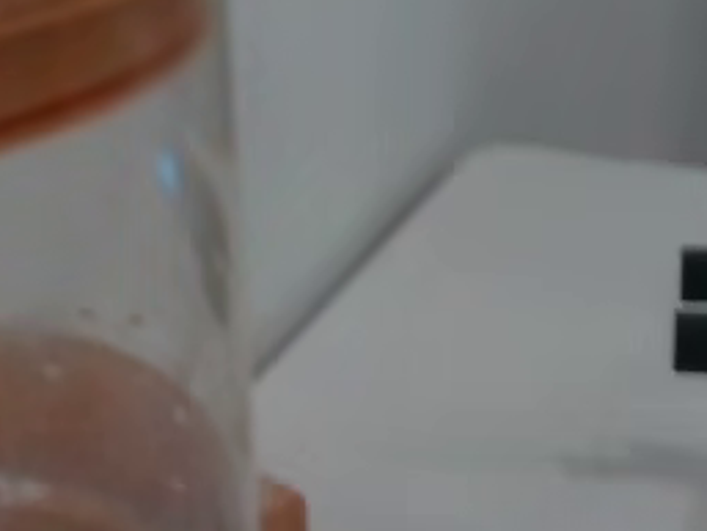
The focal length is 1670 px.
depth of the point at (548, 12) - 84 cm
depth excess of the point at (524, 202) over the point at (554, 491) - 18 cm
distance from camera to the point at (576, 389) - 61 cm
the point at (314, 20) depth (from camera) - 62 cm
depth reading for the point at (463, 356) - 63 cm
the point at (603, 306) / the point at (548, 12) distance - 23 cm
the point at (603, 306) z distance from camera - 66 cm
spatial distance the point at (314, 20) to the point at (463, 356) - 14 cm
